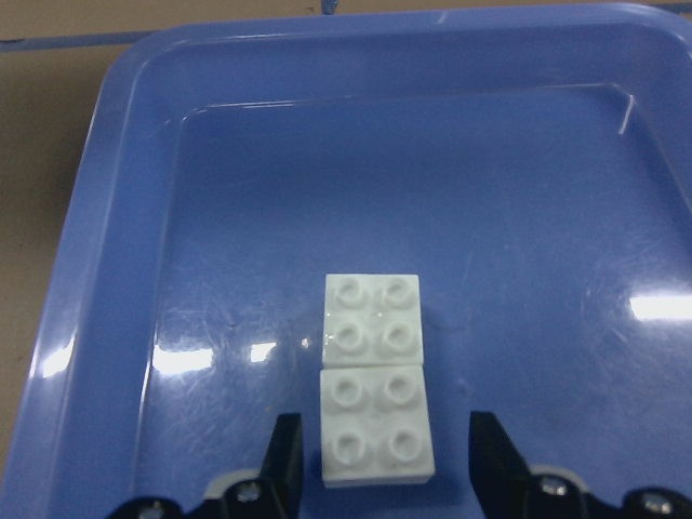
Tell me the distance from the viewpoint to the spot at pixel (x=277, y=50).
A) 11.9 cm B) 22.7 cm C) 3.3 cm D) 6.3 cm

B

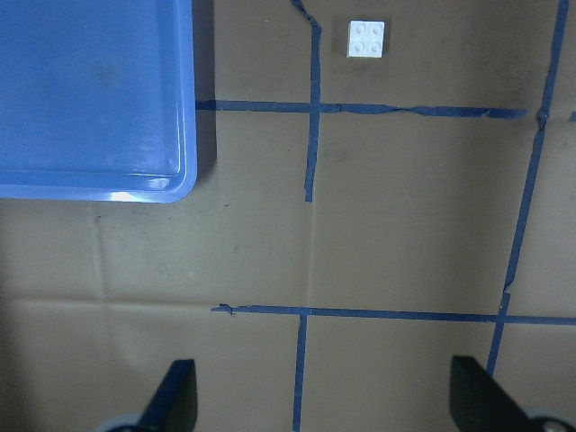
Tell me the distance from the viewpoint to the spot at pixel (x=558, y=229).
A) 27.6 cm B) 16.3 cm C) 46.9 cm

C

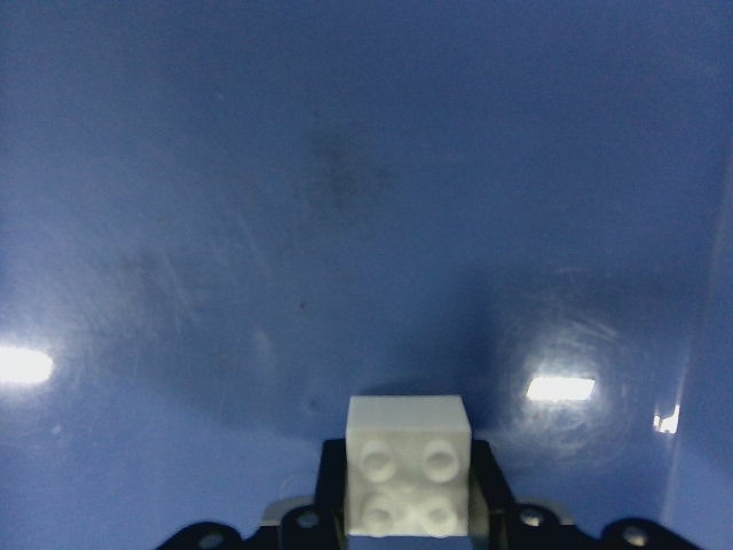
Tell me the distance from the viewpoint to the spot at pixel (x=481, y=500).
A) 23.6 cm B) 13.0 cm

B

